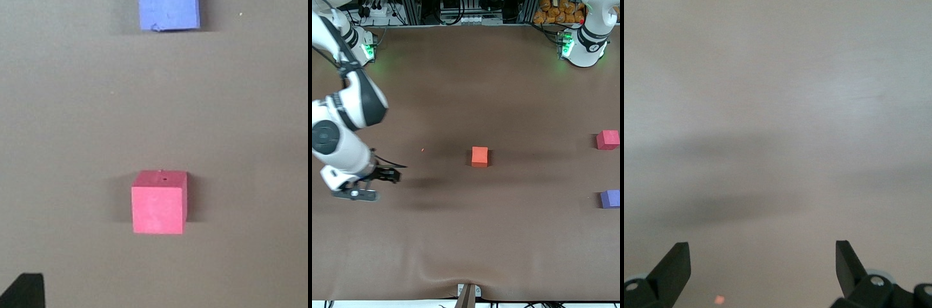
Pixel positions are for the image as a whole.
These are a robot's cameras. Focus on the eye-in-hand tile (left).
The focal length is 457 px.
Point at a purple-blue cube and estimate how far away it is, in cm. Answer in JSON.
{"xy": [169, 1], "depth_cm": 48.0}
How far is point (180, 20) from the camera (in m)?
0.486
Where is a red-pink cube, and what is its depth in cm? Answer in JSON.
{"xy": [160, 201], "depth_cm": 53.2}
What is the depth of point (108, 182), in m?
0.592
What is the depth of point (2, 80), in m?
0.568
